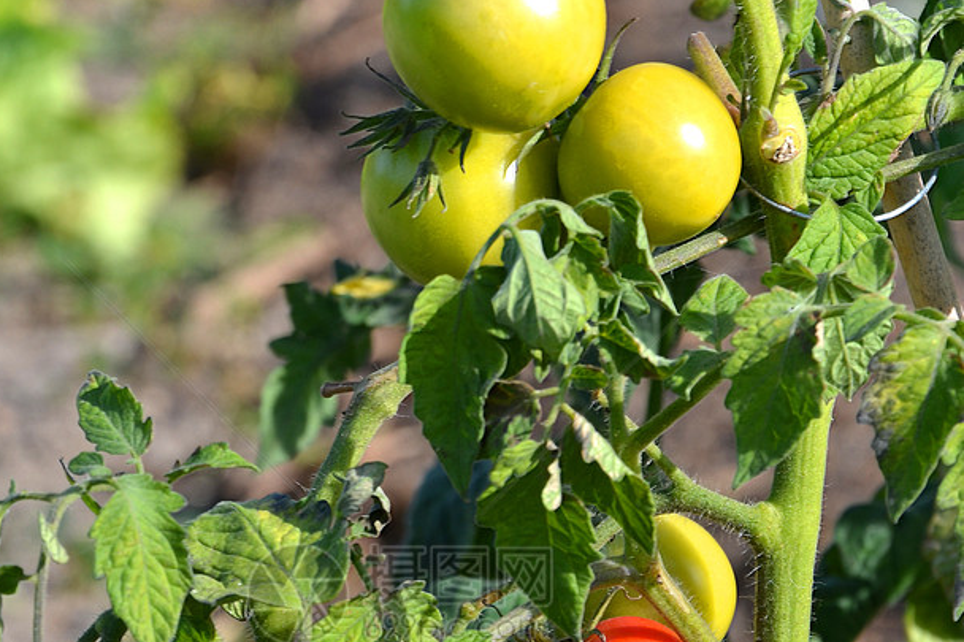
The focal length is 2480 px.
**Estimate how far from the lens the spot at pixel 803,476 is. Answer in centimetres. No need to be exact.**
Approximately 72 centimetres.

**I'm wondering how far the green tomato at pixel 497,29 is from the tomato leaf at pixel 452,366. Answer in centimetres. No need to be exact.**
Approximately 9 centimetres.

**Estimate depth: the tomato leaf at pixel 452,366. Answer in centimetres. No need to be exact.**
Approximately 63 centimetres.

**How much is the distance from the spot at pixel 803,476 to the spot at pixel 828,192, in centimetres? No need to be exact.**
Approximately 8 centimetres.

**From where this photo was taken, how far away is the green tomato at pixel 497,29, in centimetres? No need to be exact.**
Approximately 64 centimetres.

